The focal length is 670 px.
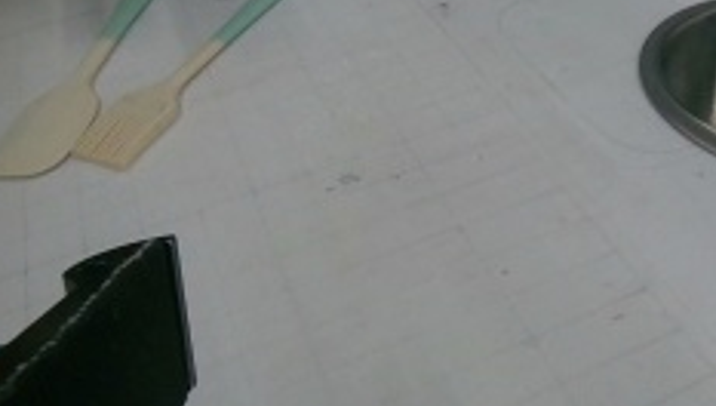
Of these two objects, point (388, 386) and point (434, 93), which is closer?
point (388, 386)

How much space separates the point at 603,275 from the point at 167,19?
298 mm

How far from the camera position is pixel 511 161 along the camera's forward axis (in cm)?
28.9

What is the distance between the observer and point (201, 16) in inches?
16.14

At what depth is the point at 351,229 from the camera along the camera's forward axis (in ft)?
0.900

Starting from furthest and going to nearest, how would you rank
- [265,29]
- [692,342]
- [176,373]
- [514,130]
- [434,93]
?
1. [265,29]
2. [434,93]
3. [514,130]
4. [692,342]
5. [176,373]

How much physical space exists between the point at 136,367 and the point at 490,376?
0.528 feet

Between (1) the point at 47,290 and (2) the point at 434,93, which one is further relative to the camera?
(2) the point at 434,93

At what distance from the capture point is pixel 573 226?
258mm

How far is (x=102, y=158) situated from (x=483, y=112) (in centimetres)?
17.9

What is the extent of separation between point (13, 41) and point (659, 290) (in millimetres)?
381

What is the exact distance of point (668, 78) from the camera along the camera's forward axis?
30.7cm

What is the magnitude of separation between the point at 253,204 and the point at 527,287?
122 mm

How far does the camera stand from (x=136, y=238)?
288 mm

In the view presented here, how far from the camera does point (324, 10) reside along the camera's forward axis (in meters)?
0.397

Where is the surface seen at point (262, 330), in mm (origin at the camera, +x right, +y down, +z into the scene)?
(-34, 46, 246)

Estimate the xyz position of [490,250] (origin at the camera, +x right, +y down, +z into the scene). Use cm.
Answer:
(5.2, 1.9, 25.6)

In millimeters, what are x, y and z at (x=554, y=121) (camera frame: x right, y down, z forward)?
(91, -38, 303)

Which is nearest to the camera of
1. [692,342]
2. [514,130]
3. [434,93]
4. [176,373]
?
[176,373]

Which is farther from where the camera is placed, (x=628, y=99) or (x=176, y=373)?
(x=628, y=99)

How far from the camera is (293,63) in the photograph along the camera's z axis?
1.194ft

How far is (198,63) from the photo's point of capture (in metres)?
0.373

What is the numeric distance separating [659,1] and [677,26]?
34 mm
